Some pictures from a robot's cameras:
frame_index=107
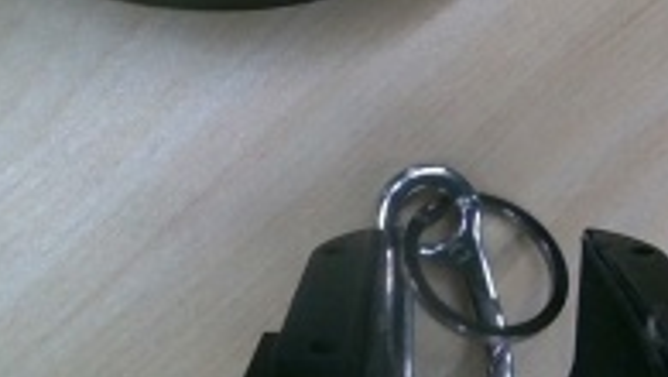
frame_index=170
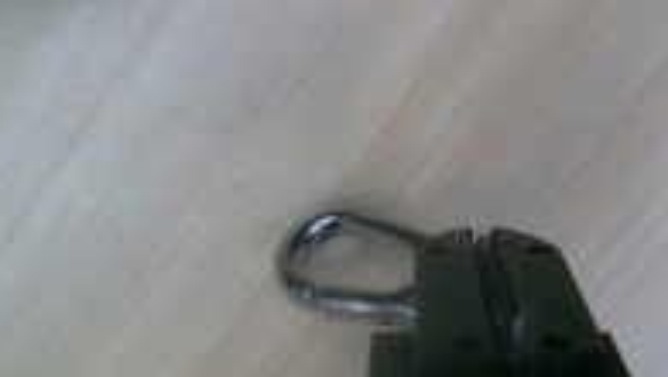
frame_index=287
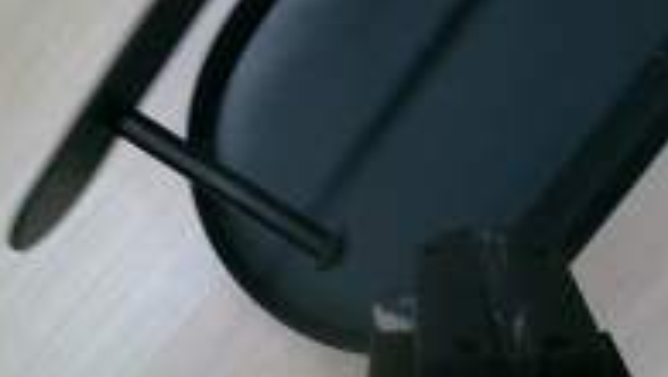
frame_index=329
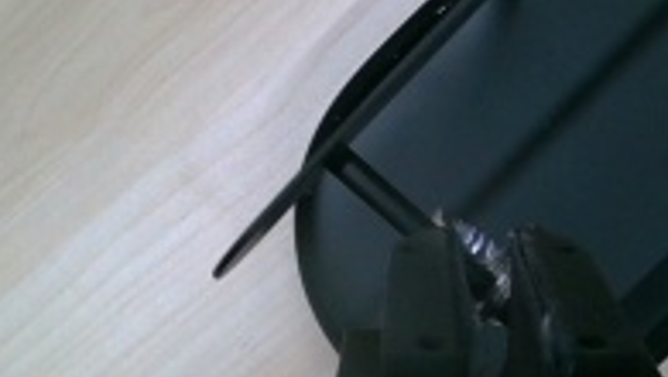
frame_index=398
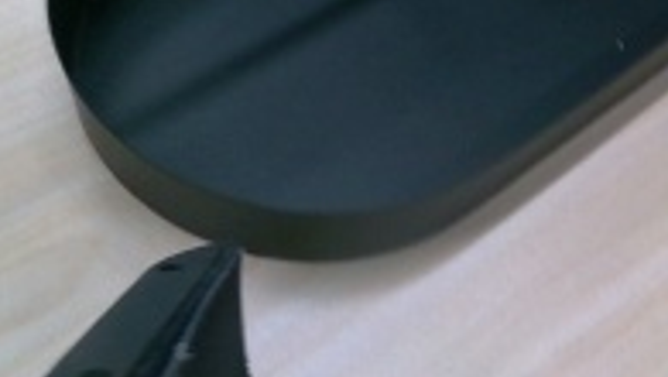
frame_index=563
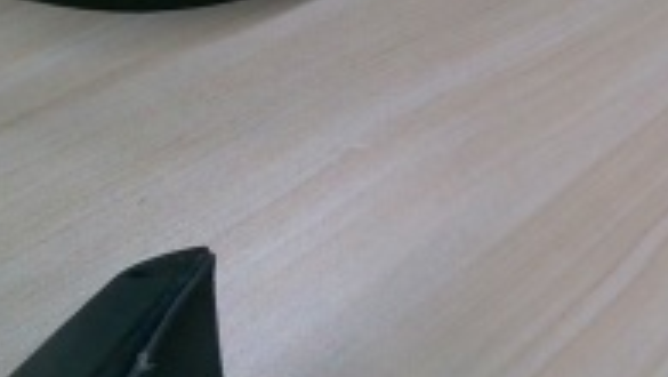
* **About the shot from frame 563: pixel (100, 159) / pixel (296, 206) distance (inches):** 1.6
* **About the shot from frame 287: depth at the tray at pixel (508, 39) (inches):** 11.5
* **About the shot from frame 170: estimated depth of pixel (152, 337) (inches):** 6.1
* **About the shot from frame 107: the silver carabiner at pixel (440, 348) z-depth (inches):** 5.3
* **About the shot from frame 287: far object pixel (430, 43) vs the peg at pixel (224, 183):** pixel (430, 43)
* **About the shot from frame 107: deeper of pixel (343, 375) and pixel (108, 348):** pixel (108, 348)
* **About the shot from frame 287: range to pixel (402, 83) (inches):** 11.6
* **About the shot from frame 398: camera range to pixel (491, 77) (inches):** 10.1
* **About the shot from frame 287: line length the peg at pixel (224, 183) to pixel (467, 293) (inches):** 1.8
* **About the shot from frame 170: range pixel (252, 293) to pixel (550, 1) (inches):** 3.3
